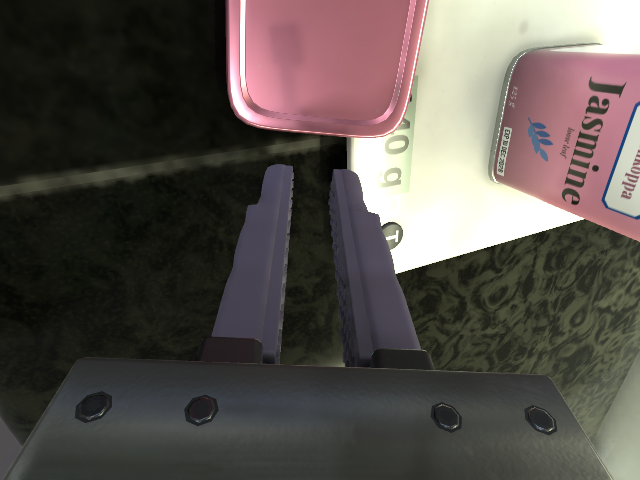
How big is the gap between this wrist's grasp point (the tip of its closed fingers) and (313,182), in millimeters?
39

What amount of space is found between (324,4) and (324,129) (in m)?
0.046

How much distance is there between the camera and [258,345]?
0.249 feet

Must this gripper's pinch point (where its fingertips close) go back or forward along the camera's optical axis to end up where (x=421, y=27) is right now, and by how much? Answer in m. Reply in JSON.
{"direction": "back", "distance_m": 0.020}

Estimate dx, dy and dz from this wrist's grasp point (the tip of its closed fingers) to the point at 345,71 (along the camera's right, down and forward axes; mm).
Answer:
(14, -44, -14)

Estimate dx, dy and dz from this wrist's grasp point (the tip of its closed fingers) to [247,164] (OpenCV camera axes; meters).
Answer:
(-0.032, -0.013, 0.020)

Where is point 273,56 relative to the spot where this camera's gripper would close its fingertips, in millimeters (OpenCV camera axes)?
(-15, -48, -18)

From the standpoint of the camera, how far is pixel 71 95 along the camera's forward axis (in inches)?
5.81

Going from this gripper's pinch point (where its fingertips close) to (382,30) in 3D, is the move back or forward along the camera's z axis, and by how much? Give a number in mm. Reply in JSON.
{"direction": "back", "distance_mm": 20}

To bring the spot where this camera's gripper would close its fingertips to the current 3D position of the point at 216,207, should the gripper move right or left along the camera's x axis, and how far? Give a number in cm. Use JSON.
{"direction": "left", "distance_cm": 4.9}

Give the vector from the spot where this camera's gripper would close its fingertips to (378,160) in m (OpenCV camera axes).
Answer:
(0.034, -0.016, 0.026)

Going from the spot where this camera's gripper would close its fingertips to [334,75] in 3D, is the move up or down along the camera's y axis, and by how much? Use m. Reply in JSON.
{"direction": "up", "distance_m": 0.042}

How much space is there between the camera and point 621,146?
155 millimetres

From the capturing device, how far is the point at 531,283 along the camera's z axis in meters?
0.331

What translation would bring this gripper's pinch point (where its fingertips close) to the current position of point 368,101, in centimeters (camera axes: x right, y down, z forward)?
(2.4, -3.4, -0.8)

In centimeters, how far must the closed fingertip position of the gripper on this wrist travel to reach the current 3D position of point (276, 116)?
3.2

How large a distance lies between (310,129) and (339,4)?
4.7 centimetres

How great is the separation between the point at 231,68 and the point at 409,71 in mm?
71

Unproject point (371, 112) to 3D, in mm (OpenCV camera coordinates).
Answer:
(22, -54, 160)

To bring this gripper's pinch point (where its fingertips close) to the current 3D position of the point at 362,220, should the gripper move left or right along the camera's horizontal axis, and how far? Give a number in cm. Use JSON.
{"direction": "right", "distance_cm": 1.8}
